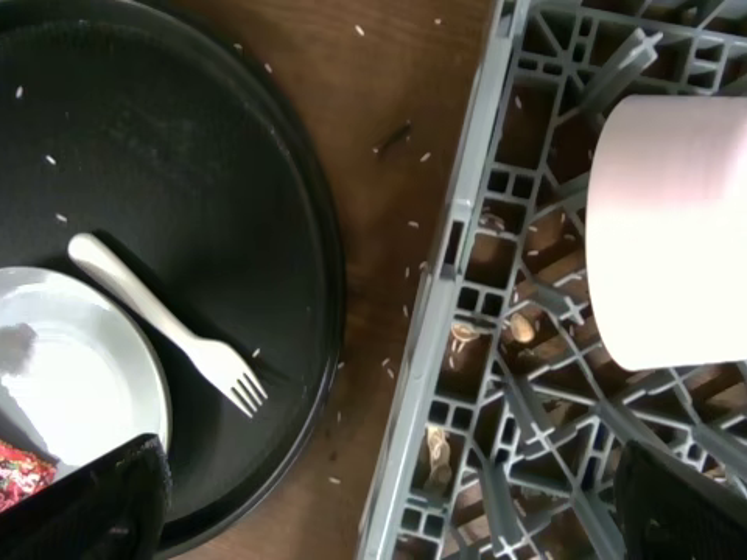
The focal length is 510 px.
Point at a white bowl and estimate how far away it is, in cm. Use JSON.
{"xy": [693, 234], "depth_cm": 17.0}
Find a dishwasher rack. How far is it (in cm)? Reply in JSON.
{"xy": [439, 333], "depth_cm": 20.6}
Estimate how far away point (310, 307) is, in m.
0.309
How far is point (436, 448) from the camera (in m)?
0.304
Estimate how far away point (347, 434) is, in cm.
31.5
